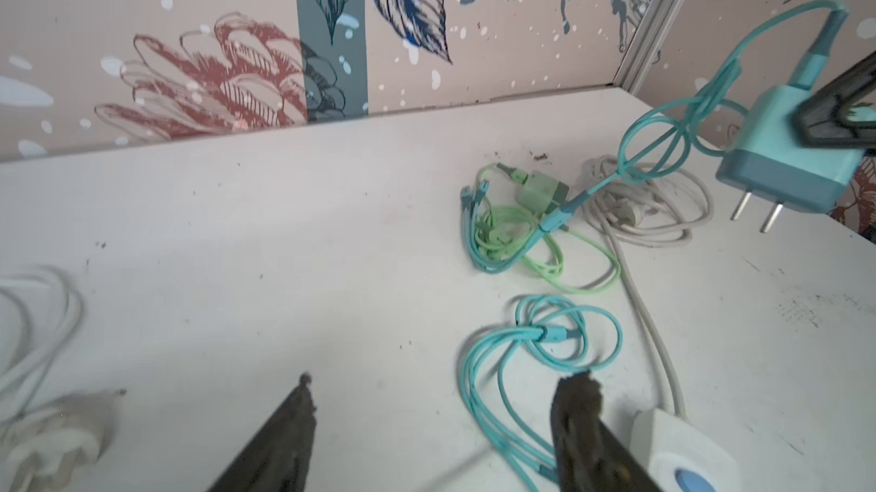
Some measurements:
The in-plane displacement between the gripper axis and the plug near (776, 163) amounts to 161 mm right and 25 mm up.
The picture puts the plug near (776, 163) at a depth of 165 mm.
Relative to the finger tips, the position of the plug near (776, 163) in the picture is higher.
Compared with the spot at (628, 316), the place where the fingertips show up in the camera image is lower.
